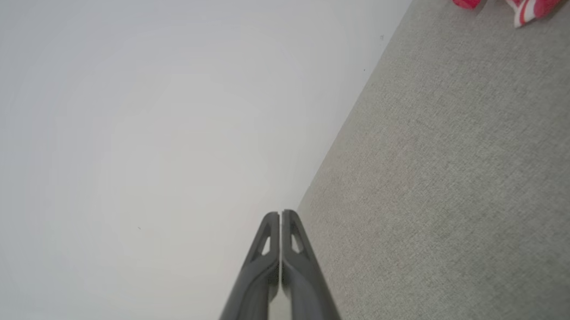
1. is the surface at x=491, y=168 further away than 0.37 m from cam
No
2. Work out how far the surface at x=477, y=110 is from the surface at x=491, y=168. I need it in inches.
It's about 1.9 in.
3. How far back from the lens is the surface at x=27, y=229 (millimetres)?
679 mm from the camera.
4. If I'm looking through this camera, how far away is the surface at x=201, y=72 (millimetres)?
Approximately 560 mm.
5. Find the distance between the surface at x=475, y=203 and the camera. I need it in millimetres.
Roughly 174 mm.
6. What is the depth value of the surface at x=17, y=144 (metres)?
Around 0.561 m.
